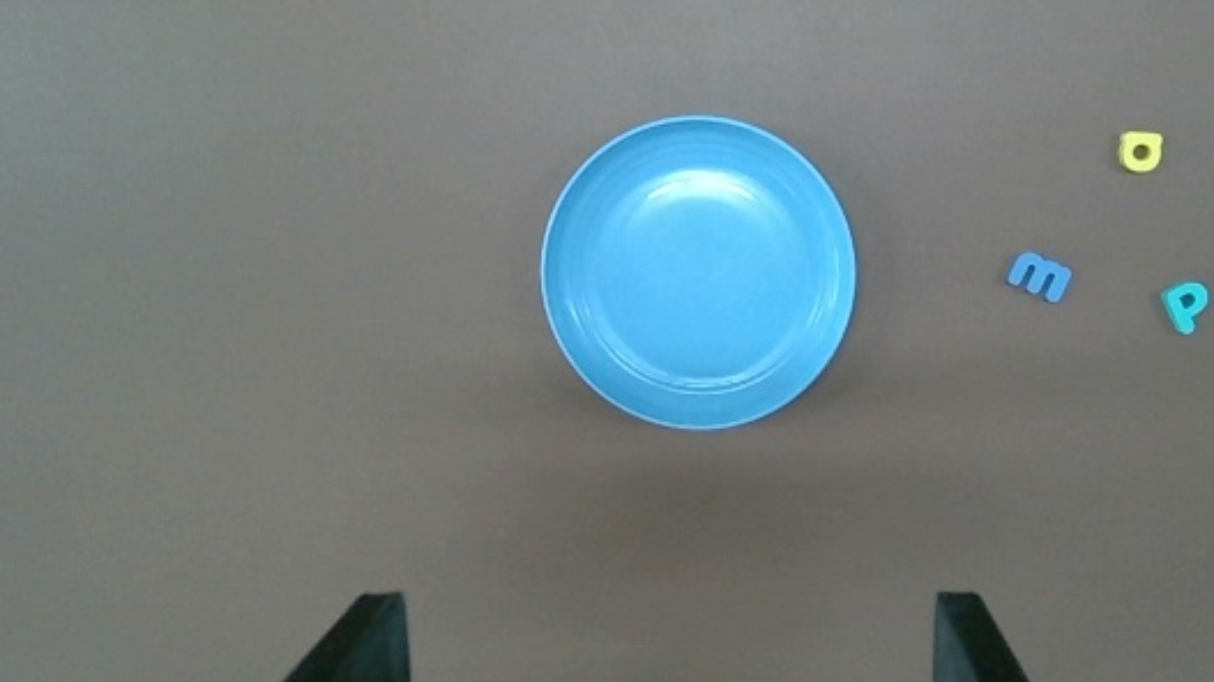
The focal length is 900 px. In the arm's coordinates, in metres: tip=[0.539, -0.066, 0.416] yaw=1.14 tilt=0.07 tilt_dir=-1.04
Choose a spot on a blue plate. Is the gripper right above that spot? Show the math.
Blue plate: at (701, 259)
Going straight down, the gripper lands at: (740, 277)
Error right in the picture ≈ -0.025 m
Error up in the picture ≈ 0.012 m
Picture right, in the arm's axes = (cos(yaw), sin(yaw)) = (cos(1.14), sin(1.14)) = (0.418, 0.909)
Picture up, in the arm's axes = (-sin(yaw), cos(yaw)) = (-0.909, 0.418)
Move = error right · picture right + error up · picture up = -0.025 · (0.418, 0.909) + 0.012 · (-0.909, 0.418) = (-0.021, -0.018) m
Target = tip + move = (0.539, -0.066) + (-0.021, -0.018) = (0.518, -0.084) m
Length of the move = √((-0.021)² + (-0.018)²) = 0.028 m
Lined up (within 0.02 m)? 0.028 ≥ 0.02, so no
